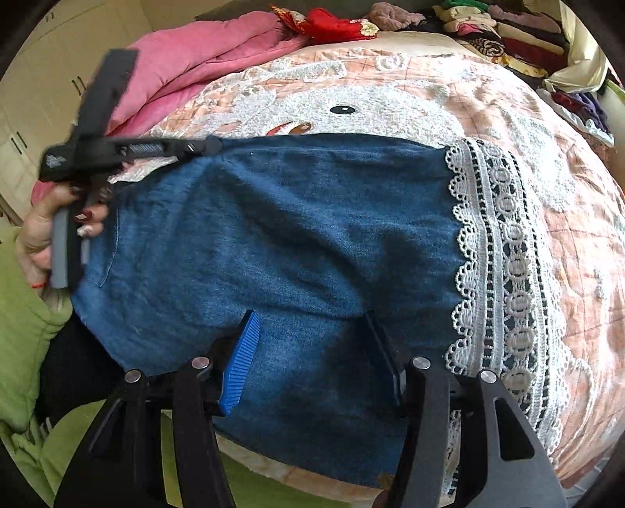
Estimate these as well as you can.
Compute the depth of the spot at pixel <125, 326> in camera coordinates. Use cm. 14.8 cm.
Is it the spot at pixel <236, 176> or the spot at pixel <181, 323> that's farther from the camera? The spot at pixel <236, 176>.
Which is nearer in depth, the spot at pixel <408, 322> or the spot at pixel <446, 119>? The spot at pixel <408, 322>.
From the camera's point of view, is the spot at pixel <147, 340> more than 8.8 cm away? Return a boolean. True
What's the camera depth reading for the spot at pixel <356, 225> in cm? 13.1 cm.
